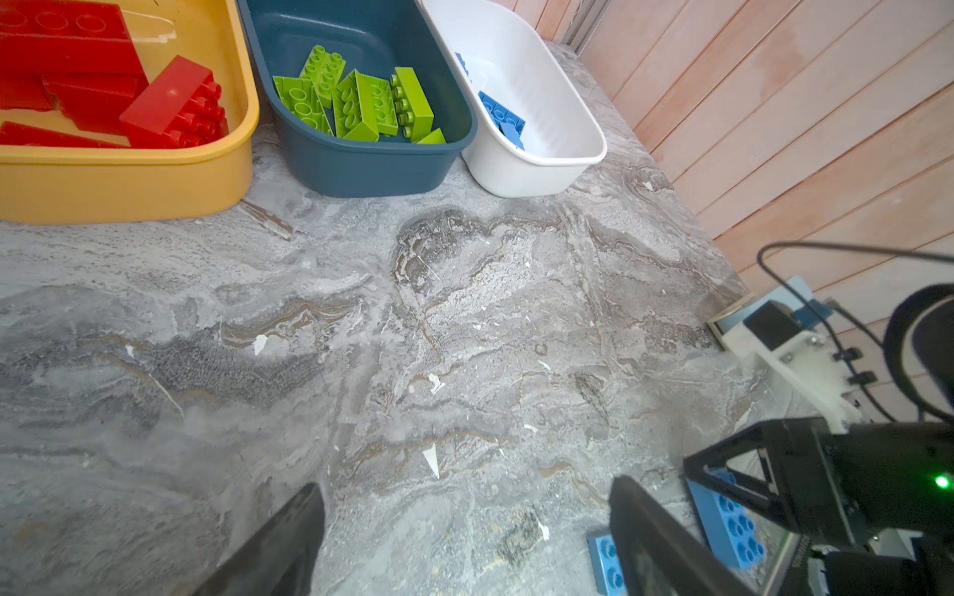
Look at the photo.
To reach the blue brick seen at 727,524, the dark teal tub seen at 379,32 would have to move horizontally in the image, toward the right.
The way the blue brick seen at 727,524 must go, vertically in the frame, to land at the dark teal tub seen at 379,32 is up.
